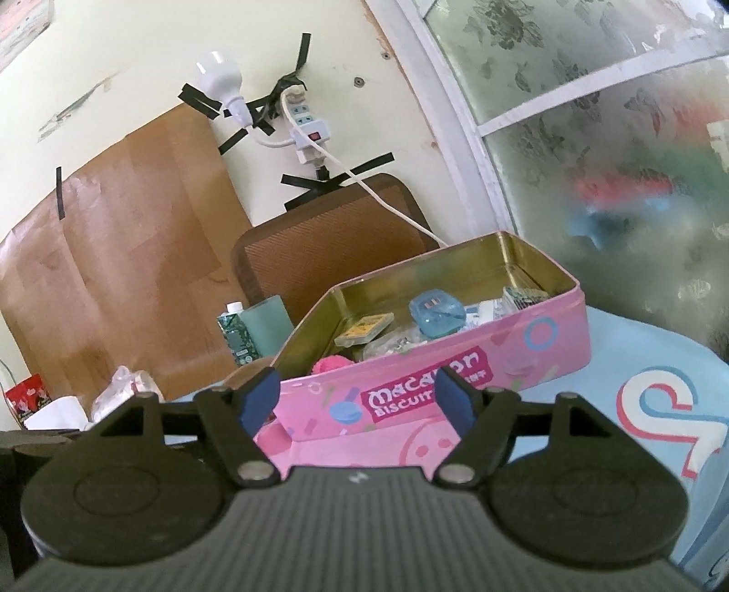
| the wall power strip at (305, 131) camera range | 51.9 centimeters. |
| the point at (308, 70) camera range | 55.7 centimeters. |
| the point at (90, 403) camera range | 58.5 centimeters. |
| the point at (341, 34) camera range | 54.8 centimeters. |
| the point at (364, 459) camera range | 24.5 centimeters. |
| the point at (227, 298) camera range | 60.9 centimeters. |
